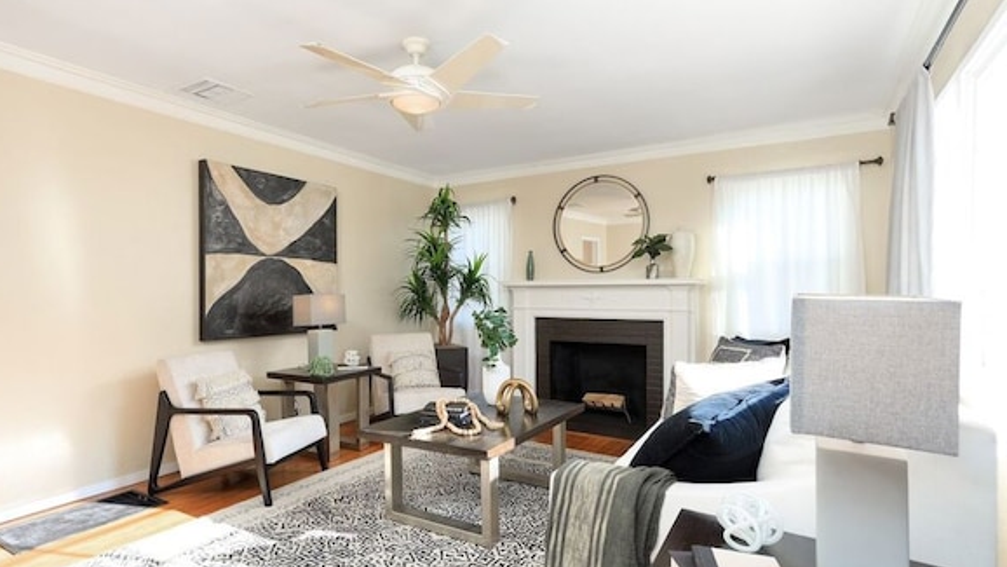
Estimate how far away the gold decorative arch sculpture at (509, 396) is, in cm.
343.8
